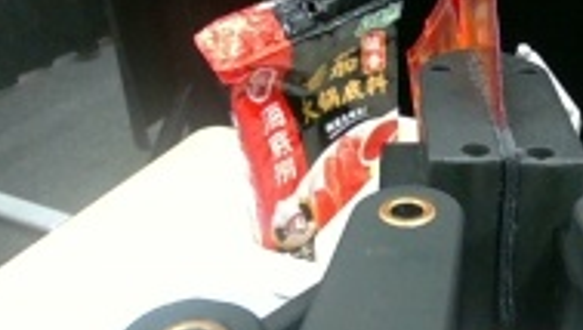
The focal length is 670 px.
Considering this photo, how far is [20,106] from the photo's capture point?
2.46 meters

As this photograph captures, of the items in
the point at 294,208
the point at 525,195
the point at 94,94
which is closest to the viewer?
the point at 525,195

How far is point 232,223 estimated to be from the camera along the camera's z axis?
0.60 meters

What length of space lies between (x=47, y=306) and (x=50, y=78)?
2.25 meters

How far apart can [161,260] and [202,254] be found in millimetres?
31

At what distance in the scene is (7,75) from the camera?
2.57 m

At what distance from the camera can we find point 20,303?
0.56 m

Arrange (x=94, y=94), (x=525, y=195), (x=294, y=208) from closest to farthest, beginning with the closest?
(x=525, y=195) → (x=294, y=208) → (x=94, y=94)

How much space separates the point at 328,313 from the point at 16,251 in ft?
5.95

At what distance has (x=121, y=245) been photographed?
60.1 cm

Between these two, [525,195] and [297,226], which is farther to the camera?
[297,226]

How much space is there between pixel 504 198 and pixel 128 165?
6.590 feet

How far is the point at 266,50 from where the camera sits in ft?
1.35

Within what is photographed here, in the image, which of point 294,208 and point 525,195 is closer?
point 525,195

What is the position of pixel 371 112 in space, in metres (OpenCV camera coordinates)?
(0.062, -0.040, 0.508)

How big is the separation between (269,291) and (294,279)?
3.9 centimetres

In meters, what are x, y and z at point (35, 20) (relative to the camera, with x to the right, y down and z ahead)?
(-0.885, -0.521, 2.598)

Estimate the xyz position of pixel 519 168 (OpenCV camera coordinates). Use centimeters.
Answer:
(2.9, 0.0, 8.2)

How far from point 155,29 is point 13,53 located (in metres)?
1.18

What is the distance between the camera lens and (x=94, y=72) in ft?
8.78

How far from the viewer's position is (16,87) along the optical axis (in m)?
2.60

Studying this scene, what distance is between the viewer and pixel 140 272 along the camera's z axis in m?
0.56
